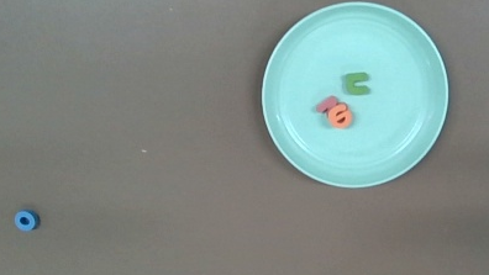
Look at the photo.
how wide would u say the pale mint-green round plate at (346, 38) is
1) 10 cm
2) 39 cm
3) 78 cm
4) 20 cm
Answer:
4
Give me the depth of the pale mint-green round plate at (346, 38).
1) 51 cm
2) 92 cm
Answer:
1
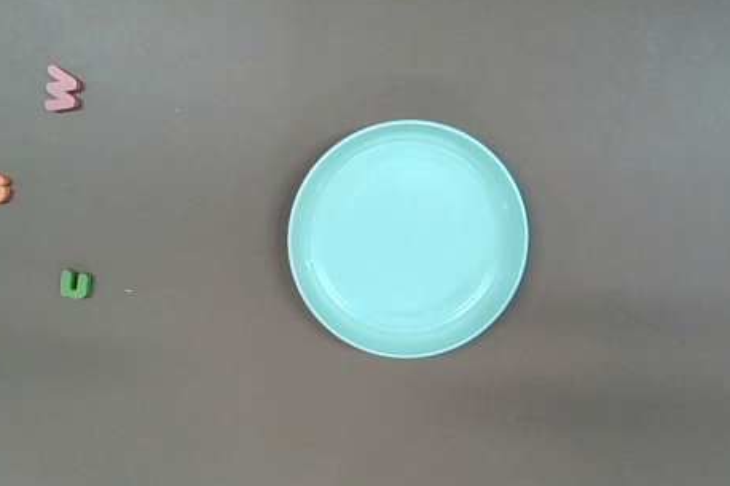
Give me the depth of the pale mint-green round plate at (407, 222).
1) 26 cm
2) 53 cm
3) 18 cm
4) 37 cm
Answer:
2
